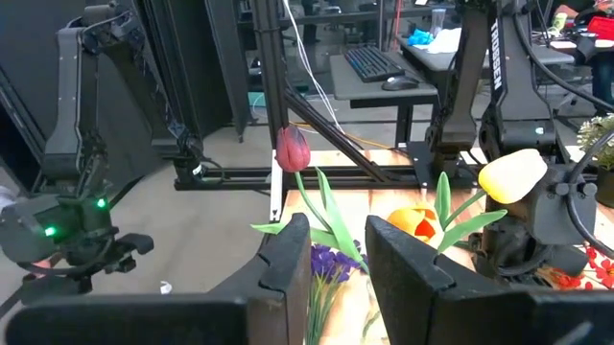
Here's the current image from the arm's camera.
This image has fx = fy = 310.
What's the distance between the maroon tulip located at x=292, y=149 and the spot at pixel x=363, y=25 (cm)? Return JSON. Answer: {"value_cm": 303.3}
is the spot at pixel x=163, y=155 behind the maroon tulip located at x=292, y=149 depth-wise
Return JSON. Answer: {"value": true}
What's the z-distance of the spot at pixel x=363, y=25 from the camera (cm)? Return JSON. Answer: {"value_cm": 295.3}
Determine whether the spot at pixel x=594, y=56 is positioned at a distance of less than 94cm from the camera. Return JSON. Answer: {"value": false}
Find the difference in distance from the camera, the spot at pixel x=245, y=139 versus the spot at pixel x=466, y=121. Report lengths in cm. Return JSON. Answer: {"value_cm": 218.8}
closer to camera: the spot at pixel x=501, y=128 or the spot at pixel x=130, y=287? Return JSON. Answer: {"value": "spot at pixel x=501, y=128"}
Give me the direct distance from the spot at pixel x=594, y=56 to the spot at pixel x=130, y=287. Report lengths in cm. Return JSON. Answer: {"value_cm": 293.0}
